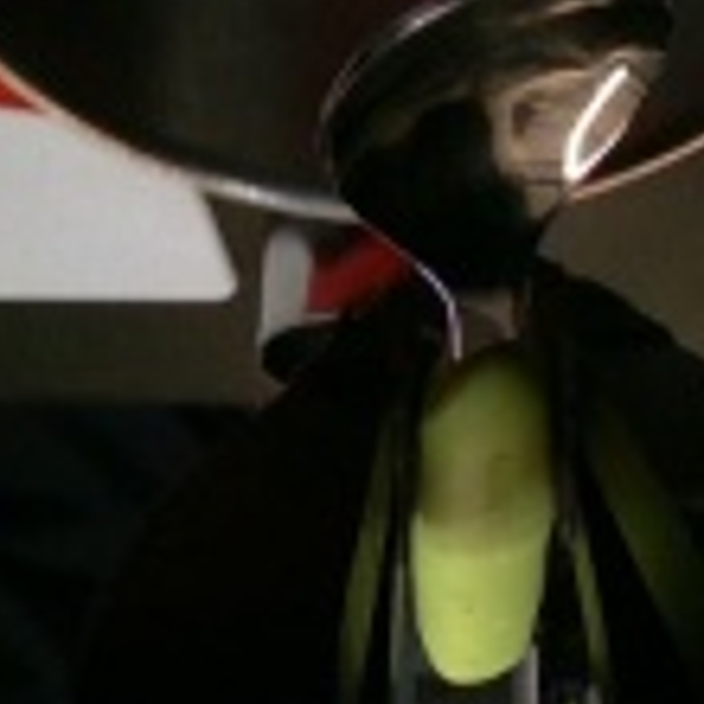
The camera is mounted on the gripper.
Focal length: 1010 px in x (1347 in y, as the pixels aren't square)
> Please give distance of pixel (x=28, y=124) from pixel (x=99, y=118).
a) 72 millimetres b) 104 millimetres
b
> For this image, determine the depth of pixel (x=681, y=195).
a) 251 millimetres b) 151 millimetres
a
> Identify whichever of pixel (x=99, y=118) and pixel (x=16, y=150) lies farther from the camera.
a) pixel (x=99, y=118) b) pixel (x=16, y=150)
b
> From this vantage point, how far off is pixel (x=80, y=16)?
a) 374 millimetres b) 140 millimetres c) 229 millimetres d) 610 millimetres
b
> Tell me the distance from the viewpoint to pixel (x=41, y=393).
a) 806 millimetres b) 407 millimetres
b
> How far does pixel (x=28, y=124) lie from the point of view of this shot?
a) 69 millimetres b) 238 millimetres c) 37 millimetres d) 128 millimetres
b
